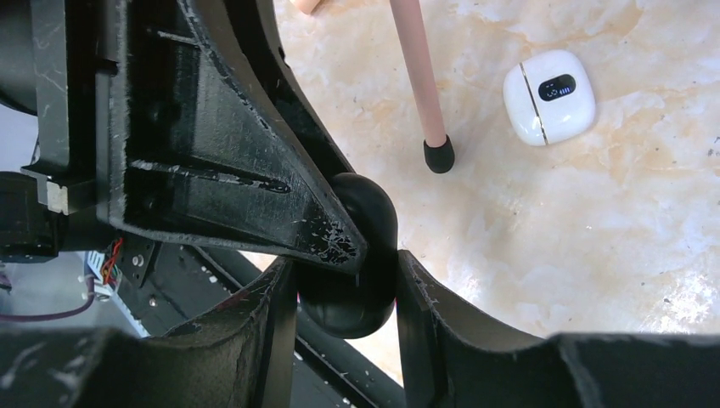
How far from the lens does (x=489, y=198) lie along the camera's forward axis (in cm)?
24.6

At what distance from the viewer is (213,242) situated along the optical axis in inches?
4.86

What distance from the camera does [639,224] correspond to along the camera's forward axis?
20.3 centimetres

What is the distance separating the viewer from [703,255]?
0.621ft

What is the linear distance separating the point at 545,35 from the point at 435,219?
5.47 inches

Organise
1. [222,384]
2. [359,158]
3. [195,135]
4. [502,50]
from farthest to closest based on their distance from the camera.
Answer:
[359,158] → [502,50] → [195,135] → [222,384]

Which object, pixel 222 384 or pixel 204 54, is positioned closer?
pixel 222 384

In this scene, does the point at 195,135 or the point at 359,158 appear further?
the point at 359,158

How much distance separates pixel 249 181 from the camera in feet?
0.39

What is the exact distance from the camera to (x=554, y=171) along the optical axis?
0.743 feet

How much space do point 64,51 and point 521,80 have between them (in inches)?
8.48

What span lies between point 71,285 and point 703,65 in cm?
71.9

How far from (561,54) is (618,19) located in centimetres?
4.2

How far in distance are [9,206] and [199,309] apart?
0.21 meters

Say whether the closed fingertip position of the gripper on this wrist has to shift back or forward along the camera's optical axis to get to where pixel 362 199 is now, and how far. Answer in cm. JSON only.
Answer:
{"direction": "back", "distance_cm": 2.2}

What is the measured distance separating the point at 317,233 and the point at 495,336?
68mm

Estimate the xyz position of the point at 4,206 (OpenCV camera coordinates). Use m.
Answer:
(-0.344, 0.000, 0.351)

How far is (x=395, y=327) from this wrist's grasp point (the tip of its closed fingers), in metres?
0.15

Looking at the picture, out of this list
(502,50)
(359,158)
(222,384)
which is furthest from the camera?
(359,158)

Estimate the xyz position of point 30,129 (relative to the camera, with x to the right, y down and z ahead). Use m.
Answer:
(-0.559, -0.130, 0.616)

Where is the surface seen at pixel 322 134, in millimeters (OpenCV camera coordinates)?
(-15, -28, 144)

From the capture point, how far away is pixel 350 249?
0.405ft

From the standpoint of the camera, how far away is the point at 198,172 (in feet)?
0.39

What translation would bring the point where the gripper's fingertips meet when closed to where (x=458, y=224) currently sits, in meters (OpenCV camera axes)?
(0.072, -0.008, 0.106)

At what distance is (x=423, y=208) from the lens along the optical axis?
269mm

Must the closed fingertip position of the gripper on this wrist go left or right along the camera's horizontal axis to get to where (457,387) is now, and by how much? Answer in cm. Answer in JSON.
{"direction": "right", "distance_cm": 1.9}

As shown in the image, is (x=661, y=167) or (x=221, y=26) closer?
(x=221, y=26)
